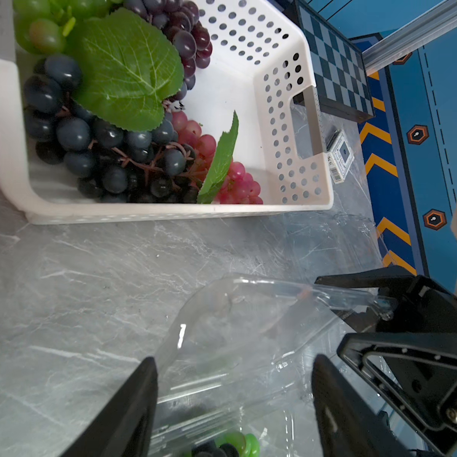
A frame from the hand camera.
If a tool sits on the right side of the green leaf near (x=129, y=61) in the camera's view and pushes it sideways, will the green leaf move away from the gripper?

yes

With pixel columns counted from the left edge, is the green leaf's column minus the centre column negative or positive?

negative

